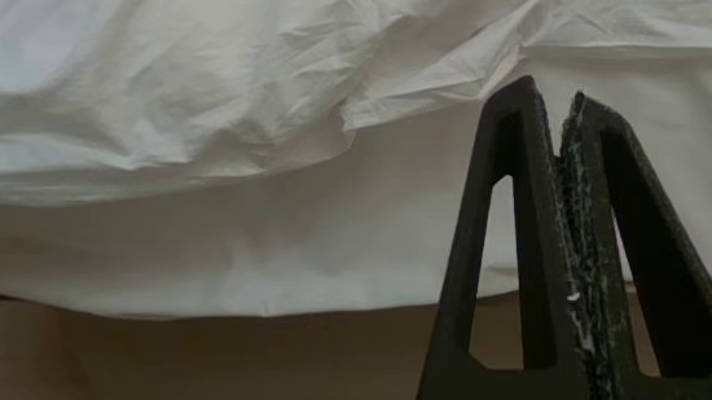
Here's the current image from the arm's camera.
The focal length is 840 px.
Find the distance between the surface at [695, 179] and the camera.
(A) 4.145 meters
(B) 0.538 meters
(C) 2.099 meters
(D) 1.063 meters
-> B
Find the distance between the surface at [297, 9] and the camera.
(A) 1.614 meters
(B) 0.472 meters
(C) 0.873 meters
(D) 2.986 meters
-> B
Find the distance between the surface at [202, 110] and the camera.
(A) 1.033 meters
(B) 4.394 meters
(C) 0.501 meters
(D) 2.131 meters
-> C
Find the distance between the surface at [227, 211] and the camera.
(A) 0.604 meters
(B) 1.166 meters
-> A
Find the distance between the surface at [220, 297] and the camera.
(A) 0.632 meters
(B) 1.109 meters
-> A
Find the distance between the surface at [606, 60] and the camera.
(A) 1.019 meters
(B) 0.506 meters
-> B
